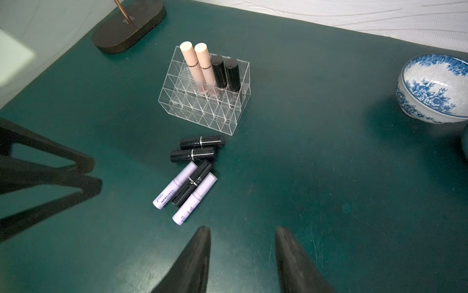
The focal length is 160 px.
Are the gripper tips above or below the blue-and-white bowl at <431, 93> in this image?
below

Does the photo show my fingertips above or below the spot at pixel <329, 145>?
below

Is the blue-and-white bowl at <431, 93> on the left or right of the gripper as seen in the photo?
right

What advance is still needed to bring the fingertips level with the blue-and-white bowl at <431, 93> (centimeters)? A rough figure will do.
roughly 23 centimeters

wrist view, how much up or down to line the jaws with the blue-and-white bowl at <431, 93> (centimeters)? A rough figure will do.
3 centimeters up

